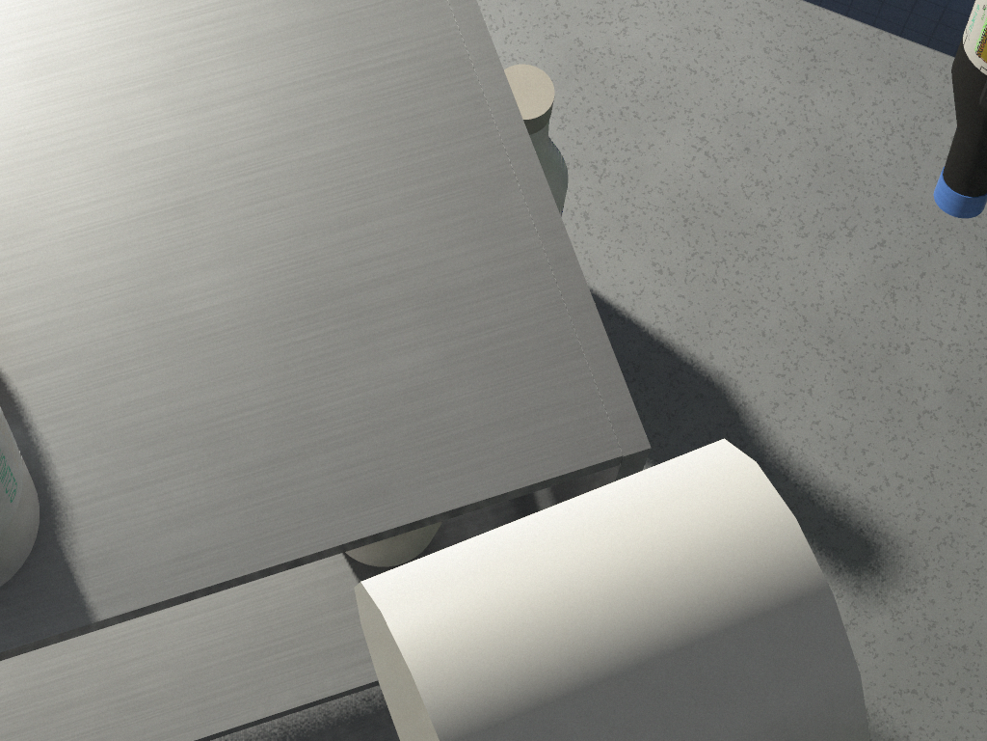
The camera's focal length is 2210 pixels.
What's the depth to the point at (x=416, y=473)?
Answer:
75.4 cm.
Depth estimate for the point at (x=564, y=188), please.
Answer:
114.5 cm.
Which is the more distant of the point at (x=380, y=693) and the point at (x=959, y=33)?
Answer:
The point at (x=959, y=33).
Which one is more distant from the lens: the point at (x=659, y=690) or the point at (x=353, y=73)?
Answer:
The point at (x=353, y=73).
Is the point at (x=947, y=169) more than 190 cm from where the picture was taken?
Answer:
No.
